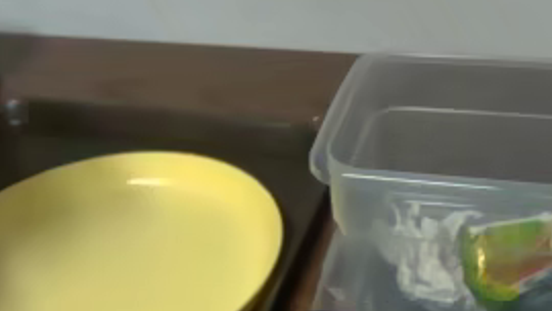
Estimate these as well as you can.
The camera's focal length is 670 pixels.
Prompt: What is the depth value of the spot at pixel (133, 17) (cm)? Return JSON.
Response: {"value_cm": 67.1}

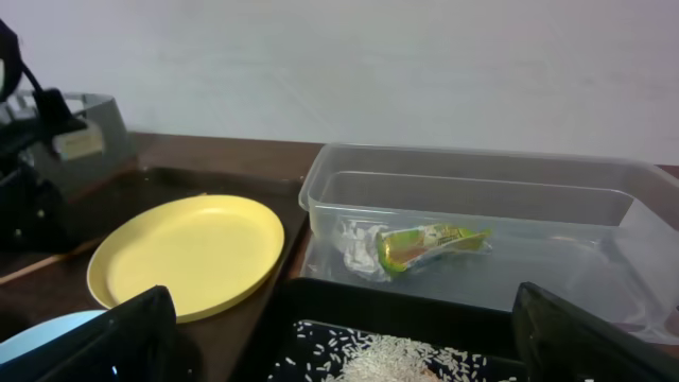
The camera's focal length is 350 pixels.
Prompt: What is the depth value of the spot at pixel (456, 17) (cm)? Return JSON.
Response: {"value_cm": 48.6}

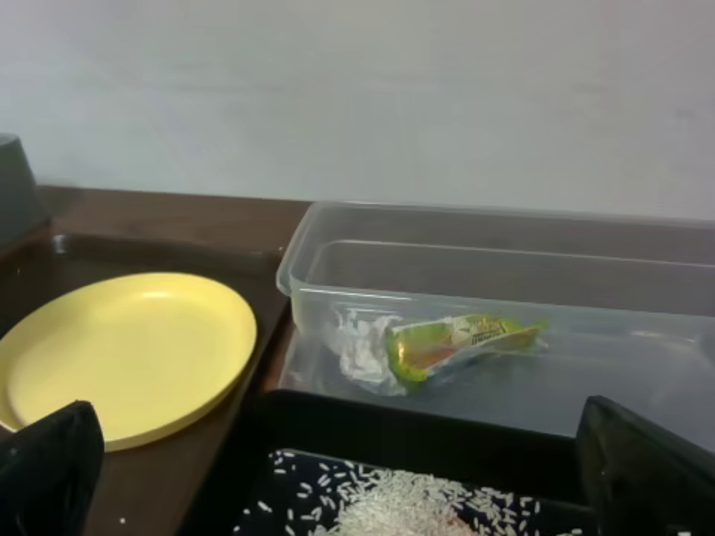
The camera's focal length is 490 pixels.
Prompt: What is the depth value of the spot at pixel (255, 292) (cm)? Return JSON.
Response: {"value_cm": 43.3}

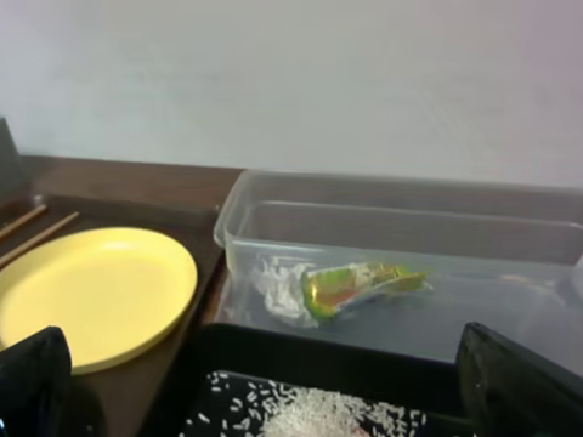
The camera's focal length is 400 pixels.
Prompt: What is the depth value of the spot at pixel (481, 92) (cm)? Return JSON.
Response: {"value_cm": 53.4}

